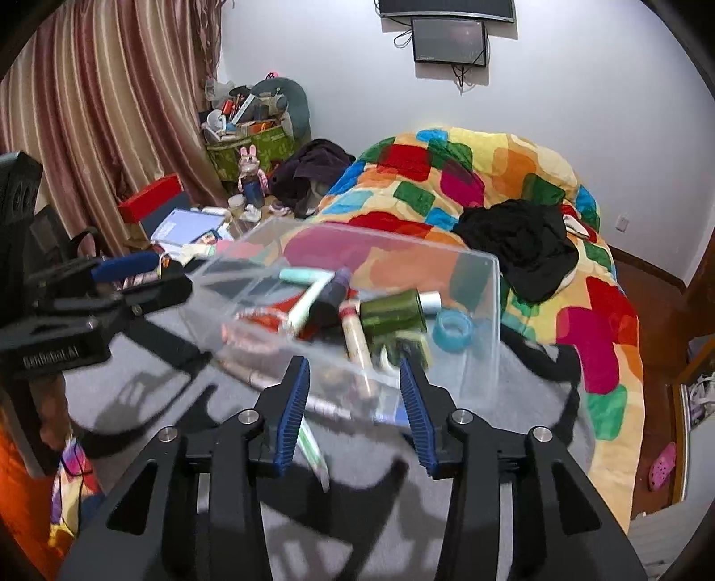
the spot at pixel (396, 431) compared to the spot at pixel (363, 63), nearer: the spot at pixel (396, 431)
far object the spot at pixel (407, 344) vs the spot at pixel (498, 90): the spot at pixel (498, 90)
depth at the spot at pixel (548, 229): 530 mm
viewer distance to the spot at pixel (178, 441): 60 mm
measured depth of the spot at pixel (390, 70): 1195 mm
